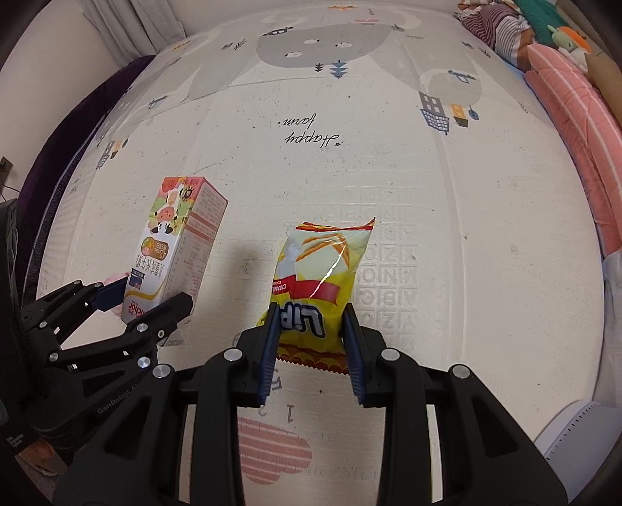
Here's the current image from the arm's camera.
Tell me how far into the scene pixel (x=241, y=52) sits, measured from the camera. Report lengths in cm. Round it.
Its depth is about 51 cm.
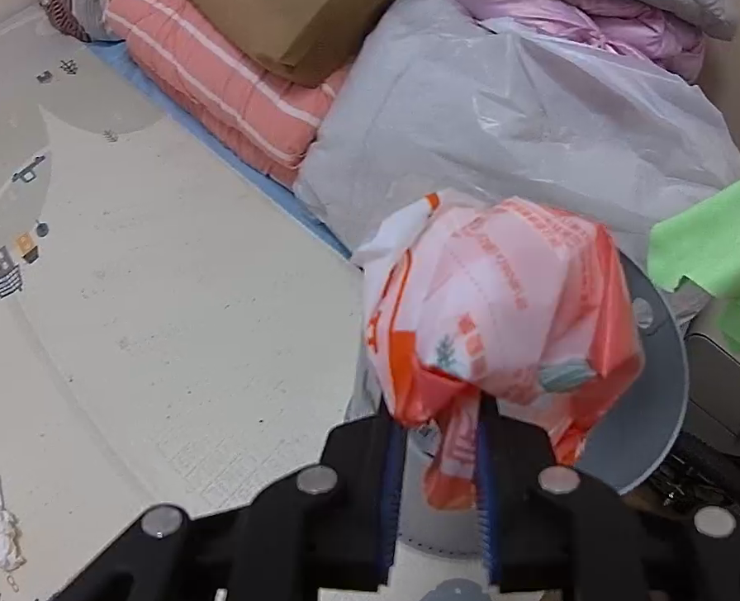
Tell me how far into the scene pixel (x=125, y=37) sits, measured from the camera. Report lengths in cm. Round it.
Its depth is about 77 cm.
